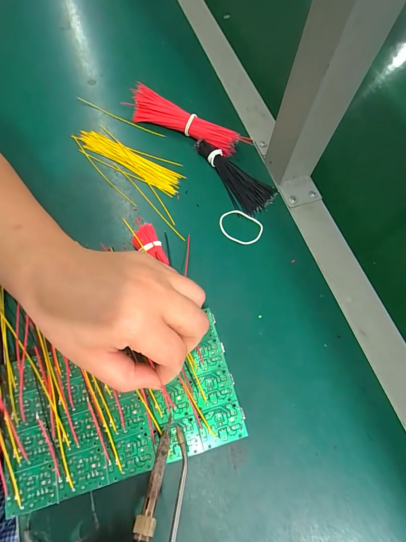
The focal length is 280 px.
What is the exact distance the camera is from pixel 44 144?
0.331m

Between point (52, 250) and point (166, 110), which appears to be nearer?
point (52, 250)

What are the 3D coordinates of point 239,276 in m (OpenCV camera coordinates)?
(0.035, 0.005, 0.265)

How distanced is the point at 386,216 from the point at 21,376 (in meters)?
0.746

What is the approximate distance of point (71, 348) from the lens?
0.568ft

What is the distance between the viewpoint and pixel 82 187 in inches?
12.32

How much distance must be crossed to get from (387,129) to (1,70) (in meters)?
1.284

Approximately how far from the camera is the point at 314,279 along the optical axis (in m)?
0.266

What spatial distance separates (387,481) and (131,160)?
379 mm

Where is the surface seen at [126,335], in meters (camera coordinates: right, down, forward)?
(-0.046, 0.038, 0.164)

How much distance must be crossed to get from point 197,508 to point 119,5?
1012 mm

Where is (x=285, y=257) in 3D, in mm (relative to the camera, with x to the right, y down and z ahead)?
(82, -13, 272)

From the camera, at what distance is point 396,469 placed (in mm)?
213

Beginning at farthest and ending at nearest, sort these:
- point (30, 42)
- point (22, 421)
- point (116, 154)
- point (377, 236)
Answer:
point (30, 42) → point (377, 236) → point (116, 154) → point (22, 421)

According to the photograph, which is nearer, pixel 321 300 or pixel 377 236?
pixel 321 300

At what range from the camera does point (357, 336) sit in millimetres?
248

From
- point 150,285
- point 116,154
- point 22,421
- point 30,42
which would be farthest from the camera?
point 30,42

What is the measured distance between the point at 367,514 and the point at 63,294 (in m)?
0.267

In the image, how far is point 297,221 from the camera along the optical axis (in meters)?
0.290

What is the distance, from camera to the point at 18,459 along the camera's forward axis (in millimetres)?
198

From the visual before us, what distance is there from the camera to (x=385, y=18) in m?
0.168

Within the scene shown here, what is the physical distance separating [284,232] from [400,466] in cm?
21.5

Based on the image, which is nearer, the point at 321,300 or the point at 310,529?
the point at 310,529
